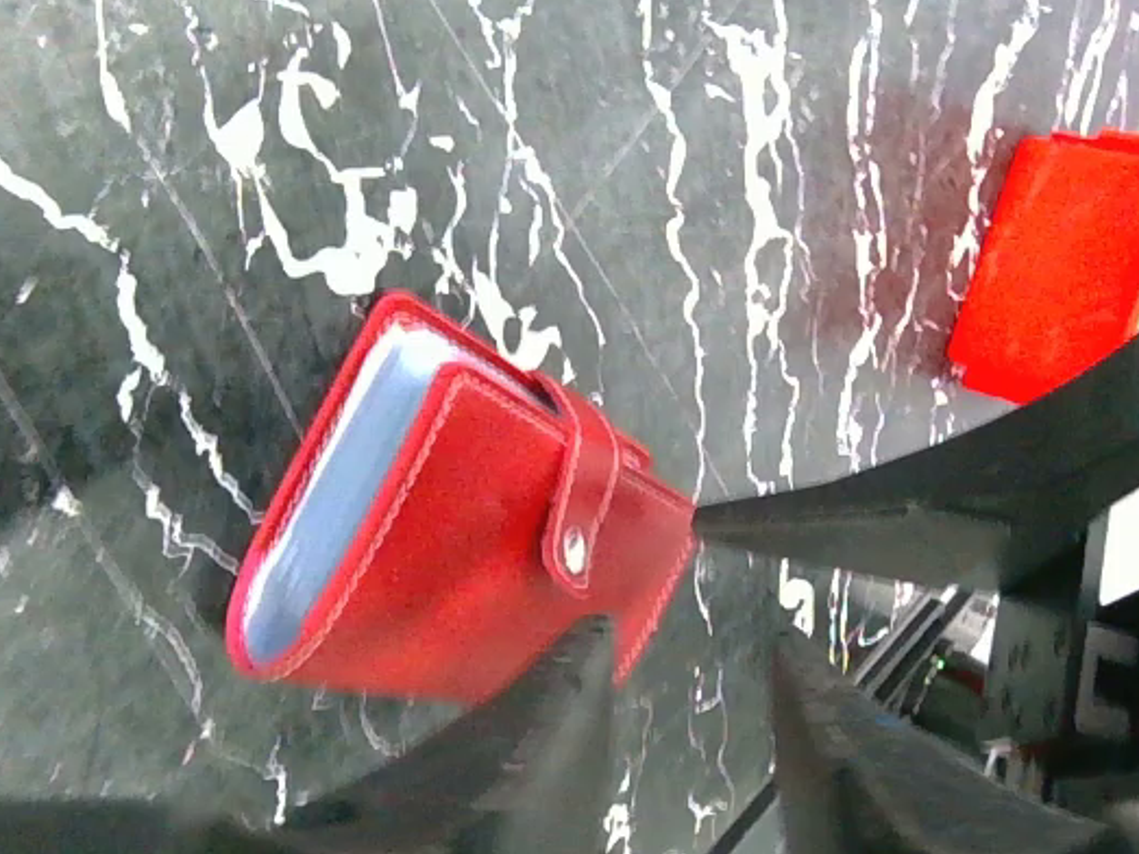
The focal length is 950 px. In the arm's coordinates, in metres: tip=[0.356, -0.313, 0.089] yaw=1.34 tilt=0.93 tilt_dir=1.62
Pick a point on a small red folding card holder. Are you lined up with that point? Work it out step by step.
Small red folding card holder: pixel (523, 534)
Spot straight below the gripper: (478, 520)
Error right in the image ≈ 0.009 m
Error up in the image ≈ -0.009 m
Image right, in the arm's axes = (cos(yaw), sin(yaw)) = (cos(1.34), sin(1.34)) = (0.229, 0.973)
Image up, in the arm's axes = (-sin(yaw), cos(yaw)) = (-0.973, 0.229)
Move = error right × image right + error up × image up = 0.009 × (0.229, 0.973) + (-0.009) × (-0.973, 0.229) = (0.011, 0.007) m
Goal = tip + move = (0.356, -0.313) + (0.011, 0.007) = (0.367, -0.306) m
Distance to move = √(0.011² + 0.007²) = 0.013 m
Lined up (within 0.02 m)? 0.013 < 0.02, so yes
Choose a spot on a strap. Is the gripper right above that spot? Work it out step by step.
Strap: pixel (593, 447)
Spot straight below the gripper: (478, 520)
Error right in the image ≈ 0.027 m
Error up in the image ≈ 0.004 m
Image right, in the arm's axes = (cos(yaw), sin(yaw)) = (cos(1.34), sin(1.34)) = (0.229, 0.973)
Image up, in the arm's axes = (-sin(yaw), cos(yaw)) = (-0.973, 0.229)
Move = error right × image right + error up × image up = 0.027 × (0.229, 0.973) + 0.004 × (-0.973, 0.229) = (0.002, 0.027) m
Goal = tip + move = (0.356, -0.313) + (0.002, 0.027) = (0.358, -0.286) m
Distance to move = √(0.002² + 0.027²) = 0.027 m
Lined up (within 0.02 m)? 0.027 ≥ 0.02, so no
